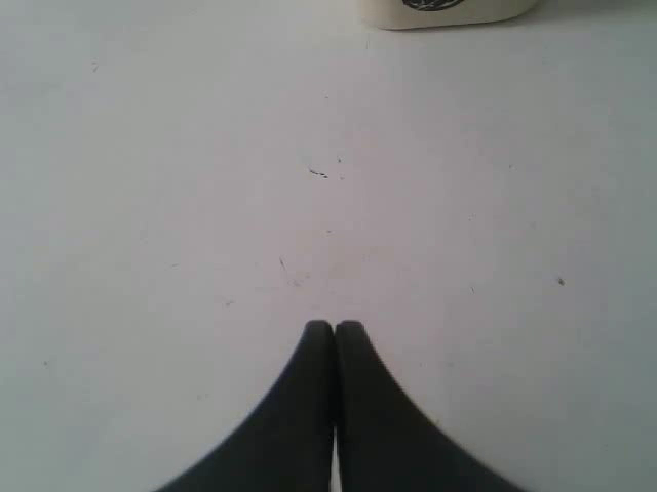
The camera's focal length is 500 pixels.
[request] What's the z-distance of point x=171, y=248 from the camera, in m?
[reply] 0.287 meters
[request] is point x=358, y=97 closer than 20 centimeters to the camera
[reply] nope
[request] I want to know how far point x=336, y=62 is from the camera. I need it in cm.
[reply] 39.1 centimeters
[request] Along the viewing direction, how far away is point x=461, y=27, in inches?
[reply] 15.5 inches
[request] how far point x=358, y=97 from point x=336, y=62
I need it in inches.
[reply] 2.1 inches
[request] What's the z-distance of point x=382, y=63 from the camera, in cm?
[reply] 38.1 centimeters
